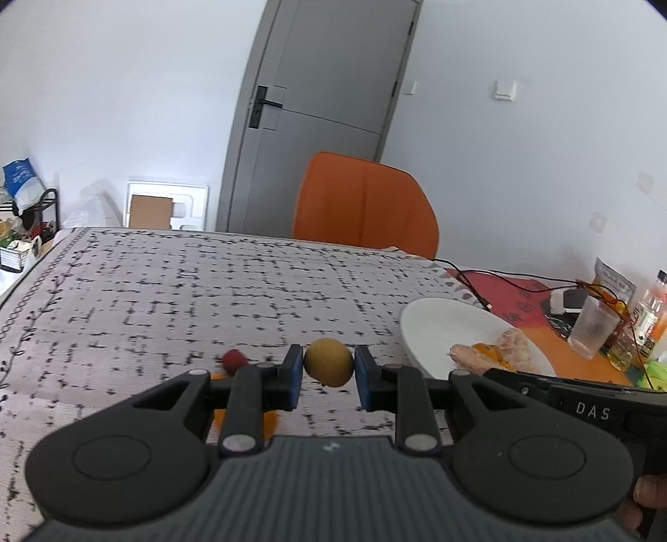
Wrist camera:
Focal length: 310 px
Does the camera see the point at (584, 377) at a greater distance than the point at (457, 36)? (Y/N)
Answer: N.
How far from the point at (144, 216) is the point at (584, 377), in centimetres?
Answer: 185.2
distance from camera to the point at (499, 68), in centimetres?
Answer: 92.1
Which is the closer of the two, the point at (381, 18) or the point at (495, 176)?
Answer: point at (495, 176)
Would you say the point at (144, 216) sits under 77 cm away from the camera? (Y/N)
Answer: N.
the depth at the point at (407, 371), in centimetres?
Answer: 10.0
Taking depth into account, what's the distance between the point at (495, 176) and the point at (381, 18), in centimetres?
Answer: 124.7
